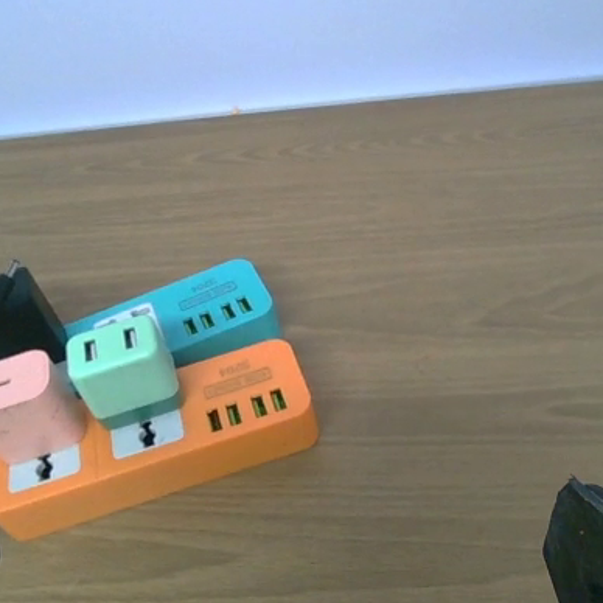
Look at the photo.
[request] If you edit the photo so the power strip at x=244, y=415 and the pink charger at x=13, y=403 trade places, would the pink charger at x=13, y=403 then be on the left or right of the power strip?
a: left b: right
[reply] b
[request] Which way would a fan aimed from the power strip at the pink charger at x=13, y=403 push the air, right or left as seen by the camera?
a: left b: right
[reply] a
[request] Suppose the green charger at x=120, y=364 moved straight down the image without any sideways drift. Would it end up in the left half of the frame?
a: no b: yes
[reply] b
